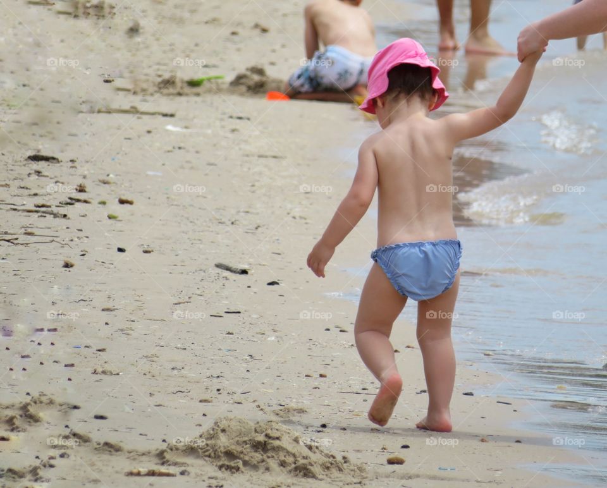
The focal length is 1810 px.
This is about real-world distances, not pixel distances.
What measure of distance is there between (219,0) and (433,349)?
20341 millimetres

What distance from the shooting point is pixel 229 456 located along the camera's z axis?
4855mm

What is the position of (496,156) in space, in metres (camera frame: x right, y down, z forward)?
(1.54, -0.70, 14.45)

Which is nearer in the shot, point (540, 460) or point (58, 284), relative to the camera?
point (540, 460)

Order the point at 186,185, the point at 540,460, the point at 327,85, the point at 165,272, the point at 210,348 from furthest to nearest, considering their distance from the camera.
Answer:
the point at 327,85 > the point at 186,185 > the point at 165,272 > the point at 210,348 > the point at 540,460

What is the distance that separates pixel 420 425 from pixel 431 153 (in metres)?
0.91

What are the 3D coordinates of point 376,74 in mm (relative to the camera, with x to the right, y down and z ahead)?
(250, -579, 6187)

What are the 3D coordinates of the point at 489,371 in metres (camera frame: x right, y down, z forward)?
(0.70, 0.48, 6.86)

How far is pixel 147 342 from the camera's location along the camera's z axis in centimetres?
645

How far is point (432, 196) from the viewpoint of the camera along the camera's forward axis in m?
5.97

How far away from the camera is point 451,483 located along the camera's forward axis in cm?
485

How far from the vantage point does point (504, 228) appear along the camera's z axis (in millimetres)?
11023

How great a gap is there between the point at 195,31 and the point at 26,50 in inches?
242

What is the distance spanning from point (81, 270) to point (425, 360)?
2.14 m

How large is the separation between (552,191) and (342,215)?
6869 mm

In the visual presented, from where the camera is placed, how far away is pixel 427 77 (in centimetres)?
612

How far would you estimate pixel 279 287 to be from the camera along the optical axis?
317 inches

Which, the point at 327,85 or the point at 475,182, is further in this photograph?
the point at 327,85

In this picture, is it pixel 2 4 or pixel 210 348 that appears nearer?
pixel 210 348

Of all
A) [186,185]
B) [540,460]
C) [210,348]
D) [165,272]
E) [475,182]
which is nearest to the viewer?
[540,460]

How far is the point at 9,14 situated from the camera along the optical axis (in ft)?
55.8

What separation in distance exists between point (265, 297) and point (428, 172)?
1.94 meters

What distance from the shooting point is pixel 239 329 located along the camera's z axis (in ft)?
22.8
